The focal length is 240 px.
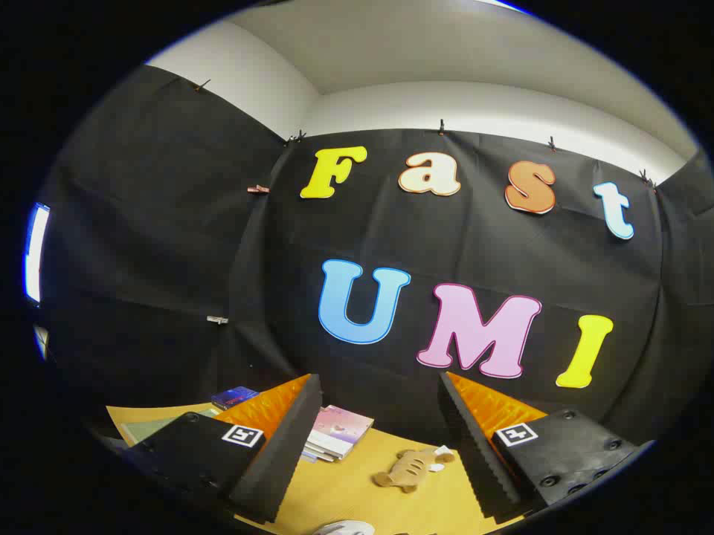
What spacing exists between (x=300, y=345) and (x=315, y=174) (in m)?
0.879

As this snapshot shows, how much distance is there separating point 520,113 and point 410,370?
1.379m

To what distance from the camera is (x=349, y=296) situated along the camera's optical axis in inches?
33.56

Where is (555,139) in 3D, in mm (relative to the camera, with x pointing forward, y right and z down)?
(640, 832, -669)

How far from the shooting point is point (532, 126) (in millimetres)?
695

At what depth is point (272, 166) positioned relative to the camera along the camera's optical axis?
120.5 centimetres

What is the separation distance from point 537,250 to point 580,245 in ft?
0.577

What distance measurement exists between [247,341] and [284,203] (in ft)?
2.536

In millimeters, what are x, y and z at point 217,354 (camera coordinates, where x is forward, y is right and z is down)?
(977, -694, 470)

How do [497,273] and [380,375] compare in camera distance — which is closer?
[497,273]

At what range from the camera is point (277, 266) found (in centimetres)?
104.8

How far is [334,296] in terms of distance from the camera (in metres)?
0.880

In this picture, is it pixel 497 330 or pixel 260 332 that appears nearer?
pixel 497 330

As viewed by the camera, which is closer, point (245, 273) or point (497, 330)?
point (497, 330)

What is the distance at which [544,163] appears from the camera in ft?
2.106

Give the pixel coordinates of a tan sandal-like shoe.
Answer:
(411, 469)

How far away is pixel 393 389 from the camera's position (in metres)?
0.713

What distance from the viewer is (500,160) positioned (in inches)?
28.56
